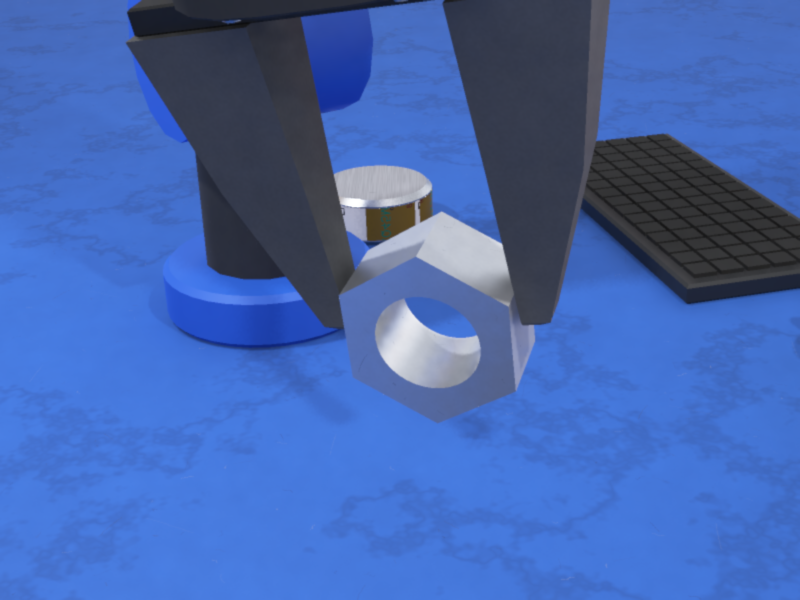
Which one is more in the foreground, the spot at (719, 293) or the nut located at (422, 353)?
[A] the nut located at (422, 353) [B] the spot at (719, 293)
[A]
How far does the spot at (202, 133) lie from the point of view of this shot?
[A] 0.254 m [B] 1.282 m [C] 0.436 m [D] 0.747 m
[A]
Estimate the distance from the camera to the spot at (170, 24).
[A] 0.241 m [B] 0.457 m
[A]
